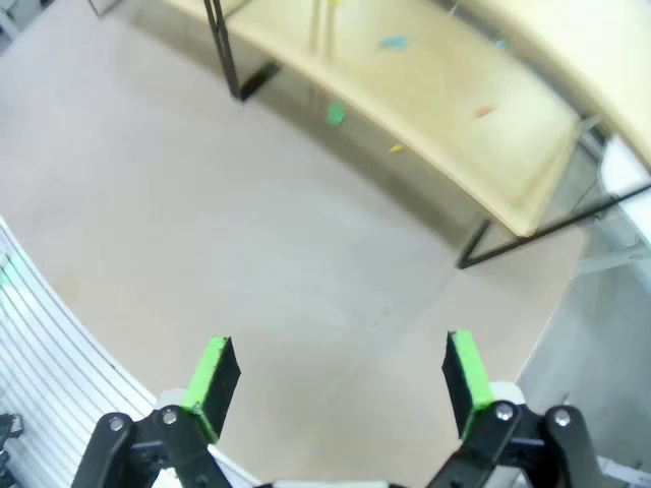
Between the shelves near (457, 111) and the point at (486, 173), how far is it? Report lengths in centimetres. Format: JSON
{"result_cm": 7.1}
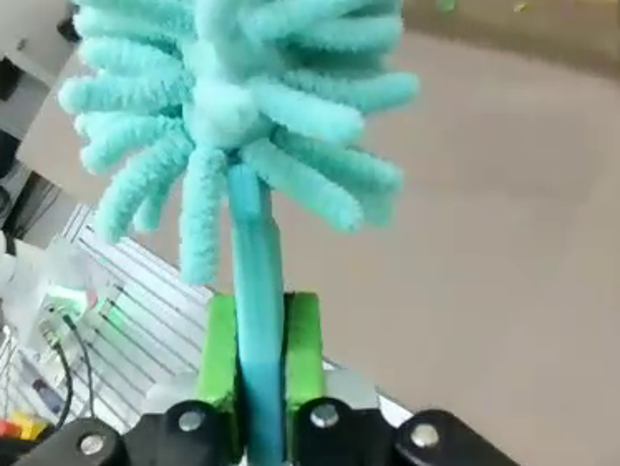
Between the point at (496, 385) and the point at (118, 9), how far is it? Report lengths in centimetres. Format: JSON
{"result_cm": 55.3}
